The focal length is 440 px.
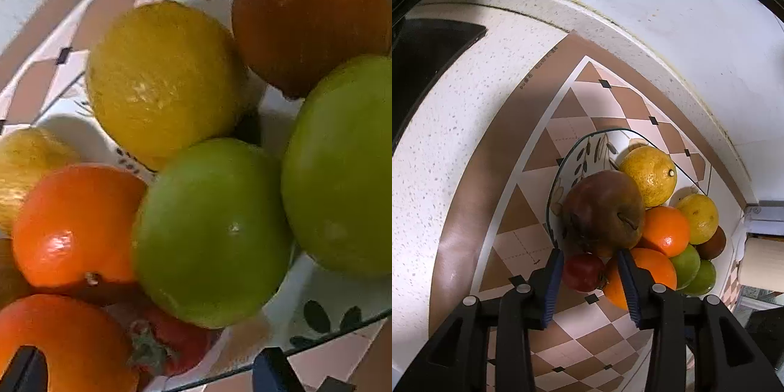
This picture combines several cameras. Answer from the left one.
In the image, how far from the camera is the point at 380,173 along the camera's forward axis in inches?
3.82

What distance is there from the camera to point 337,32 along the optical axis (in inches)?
4.56

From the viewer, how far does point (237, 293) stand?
0.130 meters

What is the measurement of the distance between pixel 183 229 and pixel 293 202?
34 millimetres

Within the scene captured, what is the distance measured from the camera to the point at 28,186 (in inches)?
7.57

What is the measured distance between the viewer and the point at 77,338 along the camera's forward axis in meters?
0.143

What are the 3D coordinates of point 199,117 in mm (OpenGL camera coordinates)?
(1, 26, -149)

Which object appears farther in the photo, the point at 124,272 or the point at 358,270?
the point at 124,272

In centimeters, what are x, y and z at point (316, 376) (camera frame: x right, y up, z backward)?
(4.8, -6.8, -15.8)

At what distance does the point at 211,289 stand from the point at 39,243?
0.241 feet

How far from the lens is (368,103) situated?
100 millimetres

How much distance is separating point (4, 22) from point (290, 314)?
29.7 cm

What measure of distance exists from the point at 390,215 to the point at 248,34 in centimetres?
7.0

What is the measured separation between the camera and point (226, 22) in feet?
0.619

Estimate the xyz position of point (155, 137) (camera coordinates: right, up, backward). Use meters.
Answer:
(-0.014, 0.020, -0.153)

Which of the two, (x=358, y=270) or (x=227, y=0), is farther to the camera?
(x=227, y=0)

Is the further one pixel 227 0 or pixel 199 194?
pixel 227 0

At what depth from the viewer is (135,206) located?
165 millimetres

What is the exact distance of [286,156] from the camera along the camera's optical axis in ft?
0.391

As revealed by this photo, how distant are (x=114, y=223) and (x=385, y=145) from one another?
100 millimetres

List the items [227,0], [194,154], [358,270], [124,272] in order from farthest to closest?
[227,0], [124,272], [194,154], [358,270]

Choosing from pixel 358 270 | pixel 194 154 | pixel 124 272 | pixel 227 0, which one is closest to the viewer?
pixel 358 270
